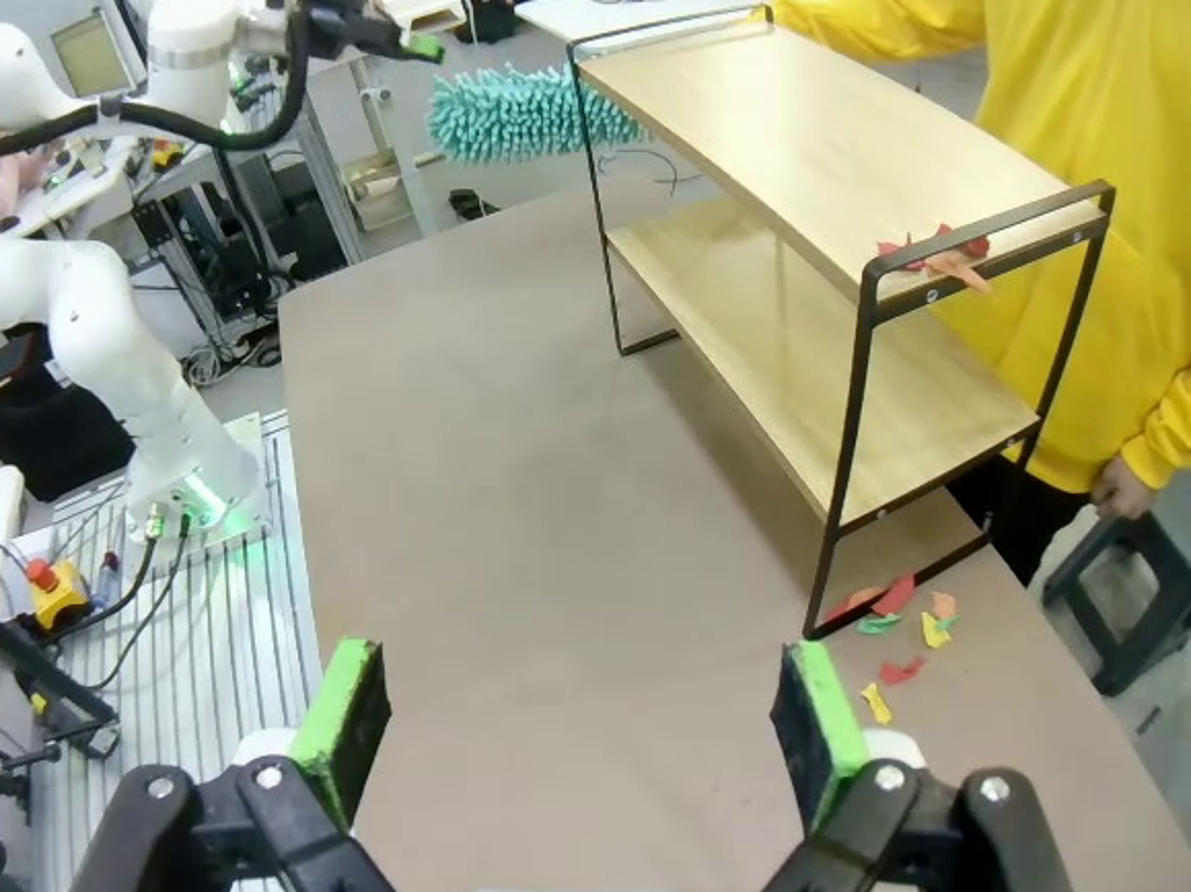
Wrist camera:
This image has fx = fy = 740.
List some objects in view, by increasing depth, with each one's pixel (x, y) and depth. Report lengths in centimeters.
- wooden two-tier shelf: [792, 284], 60.8 cm
- red emergency stop button: [40, 572], 85.6 cm
- white table: [87, 200], 192.2 cm

